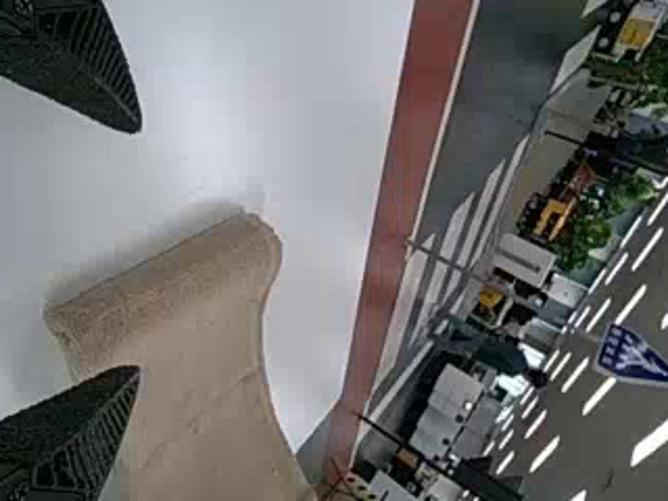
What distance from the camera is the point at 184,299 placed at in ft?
1.01

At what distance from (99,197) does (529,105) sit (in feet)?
17.61

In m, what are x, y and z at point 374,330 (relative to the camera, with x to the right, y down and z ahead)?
(0.342, 0.683, 3.865)

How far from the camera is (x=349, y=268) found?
2.046ft

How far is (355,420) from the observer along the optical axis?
4792mm

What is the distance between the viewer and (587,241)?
27.086 ft

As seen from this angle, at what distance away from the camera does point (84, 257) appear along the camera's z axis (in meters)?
0.26

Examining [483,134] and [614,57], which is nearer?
[483,134]

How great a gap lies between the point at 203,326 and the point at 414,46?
2265mm

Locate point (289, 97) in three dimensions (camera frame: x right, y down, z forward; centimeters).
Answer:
(-3.5, -11.9, 34.8)

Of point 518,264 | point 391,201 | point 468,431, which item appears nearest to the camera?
point 391,201

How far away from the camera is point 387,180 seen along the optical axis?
8.909 ft

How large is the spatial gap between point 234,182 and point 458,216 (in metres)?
4.31

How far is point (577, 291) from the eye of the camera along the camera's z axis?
835.1 centimetres

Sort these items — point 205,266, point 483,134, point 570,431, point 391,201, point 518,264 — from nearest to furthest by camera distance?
point 205,266 → point 391,201 → point 483,134 → point 570,431 → point 518,264

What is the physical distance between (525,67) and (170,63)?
14.838 ft

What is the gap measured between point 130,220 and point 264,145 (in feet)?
0.39

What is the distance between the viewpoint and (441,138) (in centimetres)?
315.2

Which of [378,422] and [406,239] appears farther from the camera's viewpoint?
[378,422]

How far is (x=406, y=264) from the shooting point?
3.73m

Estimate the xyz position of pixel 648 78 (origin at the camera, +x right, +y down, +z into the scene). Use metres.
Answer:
(5.093, -2.800, 7.394)

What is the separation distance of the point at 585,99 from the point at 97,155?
27.990 feet

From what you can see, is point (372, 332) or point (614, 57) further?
point (614, 57)
